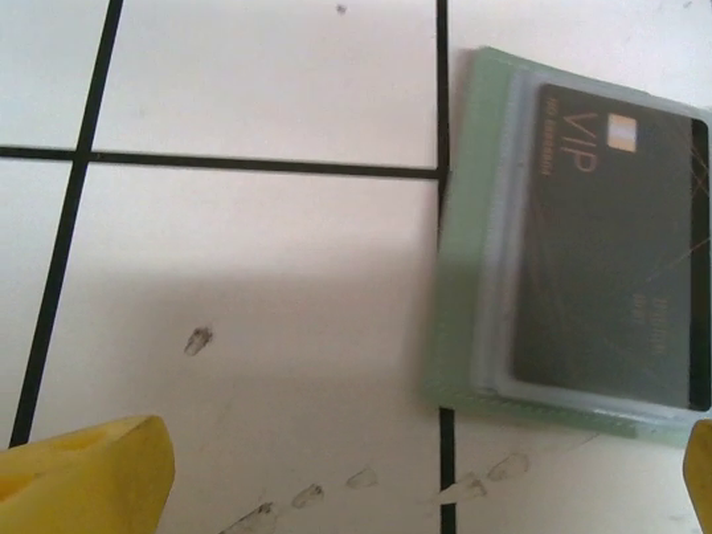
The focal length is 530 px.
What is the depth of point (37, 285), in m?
0.130
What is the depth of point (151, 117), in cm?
14.7
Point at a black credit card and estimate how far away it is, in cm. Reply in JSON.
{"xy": [613, 316], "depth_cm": 13.7}
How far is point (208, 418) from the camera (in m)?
0.126
